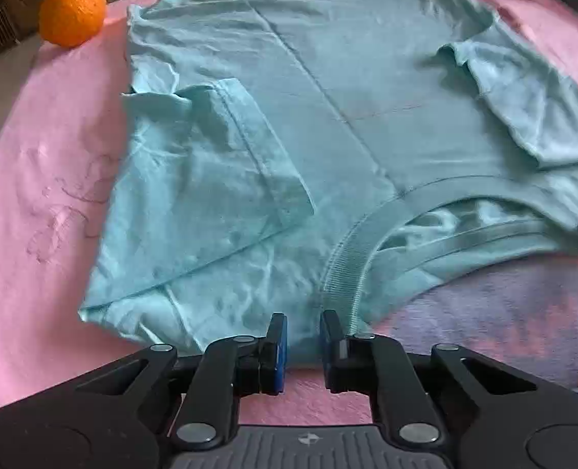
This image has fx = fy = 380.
Operator: what depth is the spot at pixel (325, 281) at
Round it. Reply in plain English.
Robot: The camera is 7 inches from the spot at pixel (325, 281).
Operator: what depth is the spot at pixel (211, 245) at
Round it. Reply in plain English.
Robot: The camera is 8 inches from the spot at pixel (211, 245).
Operator: what depth is the spot at pixel (206, 74) at
Round it. Reply in plain English.
Robot: The camera is 11 inches from the spot at pixel (206, 74).
Operator: what depth is the spot at pixel (400, 393) at
Round it. Reply in plain English.
Robot: The camera is 3 inches from the spot at pixel (400, 393).
Operator: what depth is the spot at pixel (107, 80) at
Round it. Reply in plain English.
Robot: The camera is 13 inches from the spot at pixel (107, 80).
Operator: what depth is the spot at pixel (333, 410) at
Round it. Reply in plain English.
Robot: The camera is 6 inches from the spot at pixel (333, 410).
